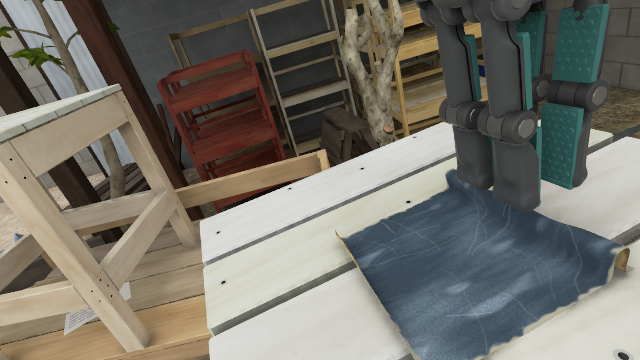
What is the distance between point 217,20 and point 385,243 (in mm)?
3471

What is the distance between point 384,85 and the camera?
126.9 cm

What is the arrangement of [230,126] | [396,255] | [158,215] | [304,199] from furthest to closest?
1. [230,126]
2. [158,215]
3. [304,199]
4. [396,255]

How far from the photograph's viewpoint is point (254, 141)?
2441 millimetres

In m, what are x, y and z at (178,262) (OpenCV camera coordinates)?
(-0.330, 0.192, 0.786)

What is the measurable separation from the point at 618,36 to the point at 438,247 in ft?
11.48

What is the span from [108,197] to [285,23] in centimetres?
229.1

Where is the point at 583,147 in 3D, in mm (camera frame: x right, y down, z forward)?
(136, -17, 174)

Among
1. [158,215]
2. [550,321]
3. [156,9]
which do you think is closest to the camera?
[550,321]

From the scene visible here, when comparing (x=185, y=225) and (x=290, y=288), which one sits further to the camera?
(x=185, y=225)

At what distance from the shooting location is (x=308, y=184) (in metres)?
0.34

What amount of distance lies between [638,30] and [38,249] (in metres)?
3.65

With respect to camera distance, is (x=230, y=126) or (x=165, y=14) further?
(x=165, y=14)

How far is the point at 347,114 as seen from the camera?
2432 millimetres

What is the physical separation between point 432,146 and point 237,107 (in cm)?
308.4

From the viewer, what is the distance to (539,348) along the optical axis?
14.7 centimetres

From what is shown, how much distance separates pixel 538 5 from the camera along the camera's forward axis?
6.94 inches

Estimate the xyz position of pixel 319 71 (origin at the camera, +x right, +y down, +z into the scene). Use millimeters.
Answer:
(-5, -1134, 3522)

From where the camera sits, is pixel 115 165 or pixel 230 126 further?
pixel 230 126

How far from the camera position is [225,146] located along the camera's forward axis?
238.4 cm

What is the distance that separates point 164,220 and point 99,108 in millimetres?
253

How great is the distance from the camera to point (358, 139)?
2.75m

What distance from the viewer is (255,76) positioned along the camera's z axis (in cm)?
227.9
